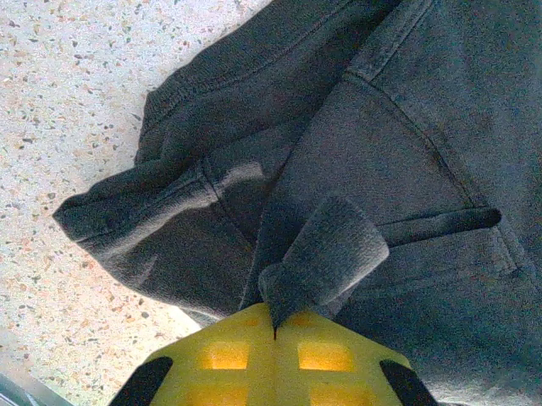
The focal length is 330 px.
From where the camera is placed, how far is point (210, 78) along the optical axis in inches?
6.01

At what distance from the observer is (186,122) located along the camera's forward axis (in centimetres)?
14.6

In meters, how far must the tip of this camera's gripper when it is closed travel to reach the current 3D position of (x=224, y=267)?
0.055

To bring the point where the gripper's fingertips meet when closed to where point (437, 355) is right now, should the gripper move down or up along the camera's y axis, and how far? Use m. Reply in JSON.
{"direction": "down", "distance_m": 0.028}

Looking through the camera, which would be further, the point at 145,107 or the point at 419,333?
the point at 145,107

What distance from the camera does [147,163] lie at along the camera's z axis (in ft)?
0.466

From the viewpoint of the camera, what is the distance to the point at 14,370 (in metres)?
0.161

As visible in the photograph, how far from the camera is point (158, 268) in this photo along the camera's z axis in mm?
141

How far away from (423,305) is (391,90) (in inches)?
3.84

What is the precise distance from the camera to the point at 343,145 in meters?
0.147

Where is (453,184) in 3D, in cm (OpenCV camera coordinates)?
(8.7, -0.8, 15.7)

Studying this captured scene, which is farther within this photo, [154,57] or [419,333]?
[154,57]

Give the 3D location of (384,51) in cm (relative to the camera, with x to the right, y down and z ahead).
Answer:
(5.3, -7.1, 15.3)

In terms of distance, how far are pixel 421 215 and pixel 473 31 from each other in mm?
99

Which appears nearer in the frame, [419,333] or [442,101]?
[419,333]

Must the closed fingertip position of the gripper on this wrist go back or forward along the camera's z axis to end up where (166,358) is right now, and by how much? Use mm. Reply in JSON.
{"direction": "back", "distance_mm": 30}

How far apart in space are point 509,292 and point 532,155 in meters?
0.074

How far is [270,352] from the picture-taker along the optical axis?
65 mm

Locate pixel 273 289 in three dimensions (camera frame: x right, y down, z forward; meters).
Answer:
(0.001, 0.023, 0.087)

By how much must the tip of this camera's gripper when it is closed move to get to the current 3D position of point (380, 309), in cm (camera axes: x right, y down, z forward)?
(4.5, 1.1, 4.4)

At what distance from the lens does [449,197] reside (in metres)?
0.156

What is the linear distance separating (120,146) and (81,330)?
9.4 centimetres

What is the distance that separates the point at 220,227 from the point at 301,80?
3.16 inches

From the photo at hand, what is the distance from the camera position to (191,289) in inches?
5.63

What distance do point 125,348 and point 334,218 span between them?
0.447 ft
